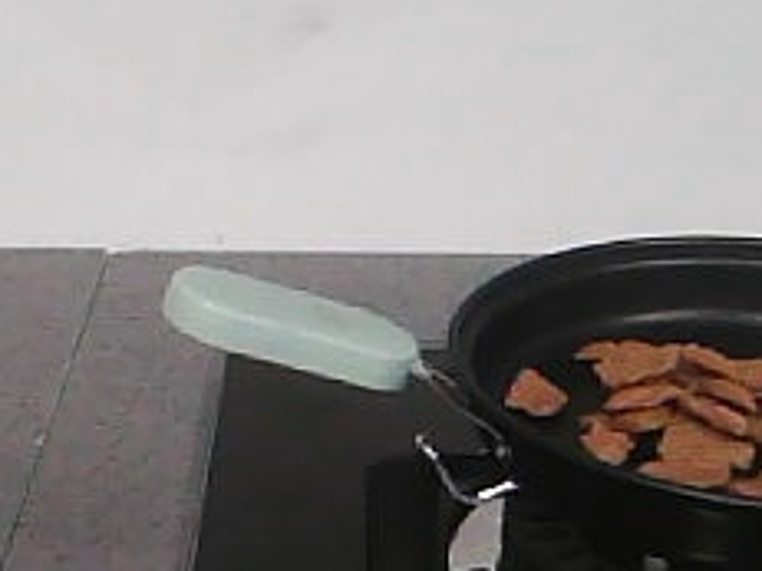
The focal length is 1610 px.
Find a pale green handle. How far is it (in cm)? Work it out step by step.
Location: (242, 315)
Edges: (166, 294), (417, 361)
Span in pixels = √((417 - 166)² + (361 - 294)²) = 260 px
True span ≈ 6.5 cm
Depth = focal length × true span / span in pixels = 1610 × 6.5 / 260 = 40.2 cm
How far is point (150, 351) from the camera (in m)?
0.636
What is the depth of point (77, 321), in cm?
66.1
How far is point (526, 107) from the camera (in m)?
0.683
